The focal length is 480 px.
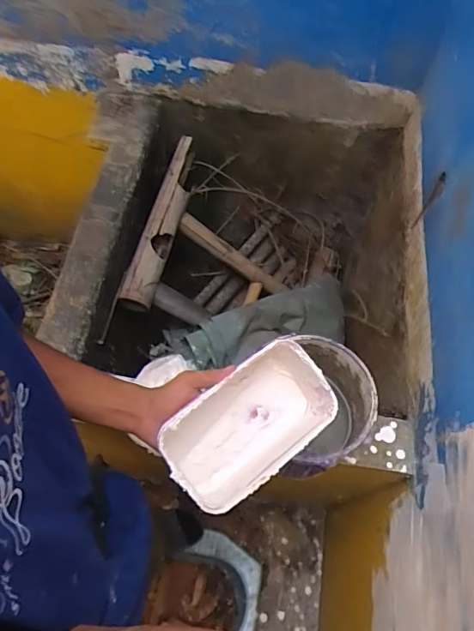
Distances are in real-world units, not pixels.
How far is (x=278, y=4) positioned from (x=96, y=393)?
2.954 ft

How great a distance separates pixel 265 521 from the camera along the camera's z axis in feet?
4.844

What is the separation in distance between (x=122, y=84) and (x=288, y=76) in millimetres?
421

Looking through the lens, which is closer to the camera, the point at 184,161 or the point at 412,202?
the point at 412,202

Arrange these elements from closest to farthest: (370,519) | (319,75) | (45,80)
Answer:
(370,519) < (319,75) < (45,80)

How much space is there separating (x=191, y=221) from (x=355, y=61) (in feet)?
1.745

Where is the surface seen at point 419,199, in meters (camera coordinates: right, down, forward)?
(0.390, -0.249, 1.019)

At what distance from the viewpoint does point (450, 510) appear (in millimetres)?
662

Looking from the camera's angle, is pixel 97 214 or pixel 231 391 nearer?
pixel 231 391

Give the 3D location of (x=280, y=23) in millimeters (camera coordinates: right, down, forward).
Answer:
(93, -626, 1020)

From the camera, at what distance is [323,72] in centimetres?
108.8

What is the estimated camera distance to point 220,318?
1.143 metres

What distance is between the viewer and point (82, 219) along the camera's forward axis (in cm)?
105.1

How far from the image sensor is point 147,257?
111.1cm

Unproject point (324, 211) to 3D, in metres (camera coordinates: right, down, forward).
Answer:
(0.269, -0.322, 1.474)

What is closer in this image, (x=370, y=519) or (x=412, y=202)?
(x=370, y=519)

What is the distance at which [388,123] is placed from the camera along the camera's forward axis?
117.0 cm

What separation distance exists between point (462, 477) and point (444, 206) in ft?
1.547

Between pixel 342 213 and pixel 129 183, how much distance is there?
27.90 inches

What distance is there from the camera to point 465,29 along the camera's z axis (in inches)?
36.12

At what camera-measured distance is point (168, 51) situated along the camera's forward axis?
42.97 inches

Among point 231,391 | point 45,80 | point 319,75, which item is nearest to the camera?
point 231,391

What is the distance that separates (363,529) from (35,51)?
4.334 ft
